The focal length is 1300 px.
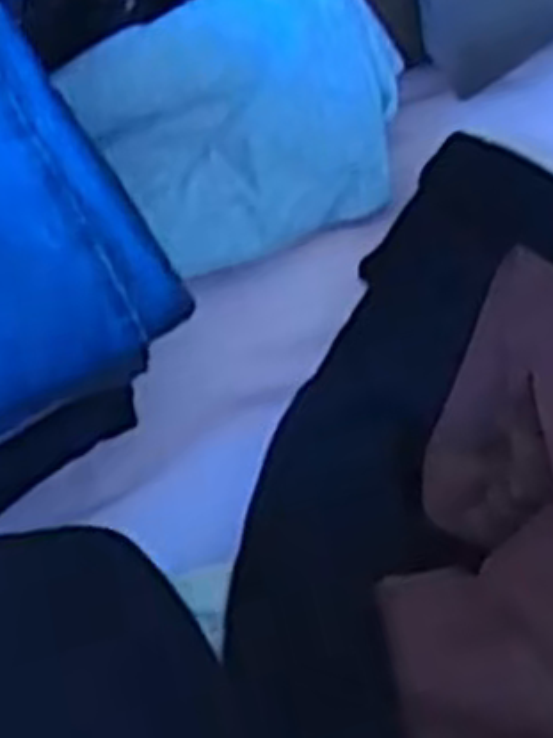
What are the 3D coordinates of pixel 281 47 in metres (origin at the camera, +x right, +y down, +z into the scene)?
(0.003, -0.185, 0.734)

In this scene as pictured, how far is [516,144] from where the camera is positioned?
2.615ft

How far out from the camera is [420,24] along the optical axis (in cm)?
79.6

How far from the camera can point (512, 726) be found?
0.578 metres

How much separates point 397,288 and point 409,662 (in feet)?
0.753

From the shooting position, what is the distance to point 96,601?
0.542 meters

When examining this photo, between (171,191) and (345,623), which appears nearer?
(345,623)

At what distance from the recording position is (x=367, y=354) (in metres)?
0.709

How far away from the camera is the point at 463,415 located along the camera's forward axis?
25.59 inches

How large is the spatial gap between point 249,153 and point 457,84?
161 millimetres

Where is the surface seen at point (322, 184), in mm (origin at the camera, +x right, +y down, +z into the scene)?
(27, -108, 755)

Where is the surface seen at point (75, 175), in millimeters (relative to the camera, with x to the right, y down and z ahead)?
(-94, -91, 601)

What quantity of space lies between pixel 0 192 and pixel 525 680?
1.036 feet

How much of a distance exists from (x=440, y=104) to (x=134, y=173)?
0.203 m

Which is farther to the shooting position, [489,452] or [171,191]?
[171,191]

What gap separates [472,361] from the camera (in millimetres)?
672

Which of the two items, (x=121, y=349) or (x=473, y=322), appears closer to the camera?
(x=121, y=349)

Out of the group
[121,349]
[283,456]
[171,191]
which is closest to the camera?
[121,349]

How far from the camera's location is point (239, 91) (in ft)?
2.426

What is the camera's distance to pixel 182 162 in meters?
0.748

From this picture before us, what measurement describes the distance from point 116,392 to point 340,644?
0.158 meters

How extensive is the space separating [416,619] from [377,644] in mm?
21

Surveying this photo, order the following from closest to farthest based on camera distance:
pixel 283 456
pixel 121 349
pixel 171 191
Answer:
pixel 121 349 < pixel 283 456 < pixel 171 191
